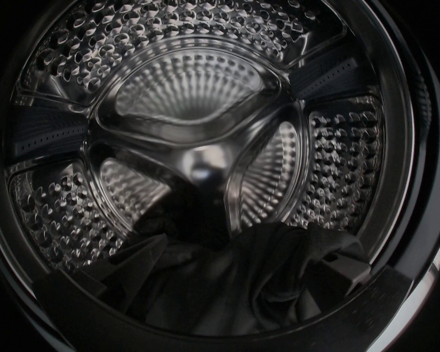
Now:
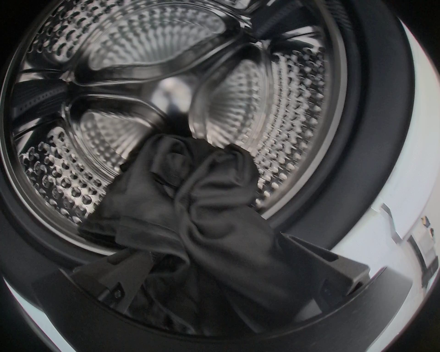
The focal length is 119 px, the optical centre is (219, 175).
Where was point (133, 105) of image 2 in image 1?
[160, 169]
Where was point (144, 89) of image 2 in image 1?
[173, 154]
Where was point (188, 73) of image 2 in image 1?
[225, 141]
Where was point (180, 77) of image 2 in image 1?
[215, 146]
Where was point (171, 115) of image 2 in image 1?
[204, 188]
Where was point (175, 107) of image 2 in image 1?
[209, 180]
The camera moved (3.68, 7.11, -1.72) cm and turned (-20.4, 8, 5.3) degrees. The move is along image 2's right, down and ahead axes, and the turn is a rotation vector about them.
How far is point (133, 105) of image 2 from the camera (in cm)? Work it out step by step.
Same point in image 1: (160, 169)
Lens distortion: too large to triangulate
Depth ≈ 17.2 cm
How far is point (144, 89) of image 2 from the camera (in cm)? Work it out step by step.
Same point in image 1: (173, 154)
Lens distortion: too large to triangulate
Depth ≈ 16.1 cm
